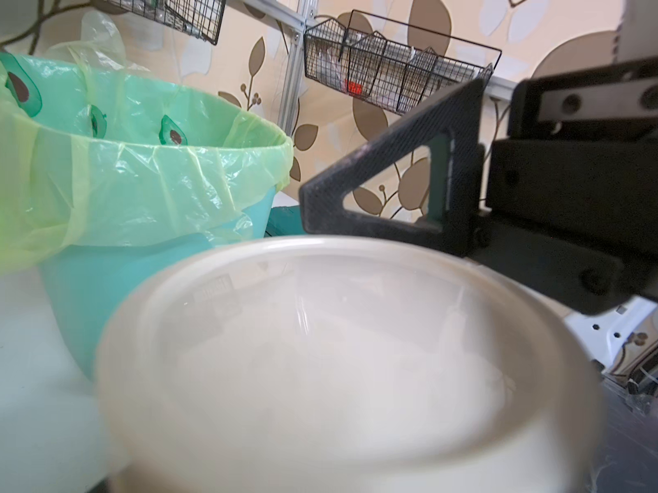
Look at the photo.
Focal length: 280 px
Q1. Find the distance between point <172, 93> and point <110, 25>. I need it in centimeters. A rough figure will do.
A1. I get 8 centimeters.

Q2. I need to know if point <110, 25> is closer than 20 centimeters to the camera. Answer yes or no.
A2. no

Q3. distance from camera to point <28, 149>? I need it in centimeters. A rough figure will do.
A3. Depth: 15 centimeters.

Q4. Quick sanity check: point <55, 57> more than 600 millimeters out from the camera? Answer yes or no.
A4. no

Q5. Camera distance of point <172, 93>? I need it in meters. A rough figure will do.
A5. The camera is 0.35 meters from point <172, 93>.

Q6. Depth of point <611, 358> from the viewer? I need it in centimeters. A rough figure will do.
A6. That's 31 centimeters.

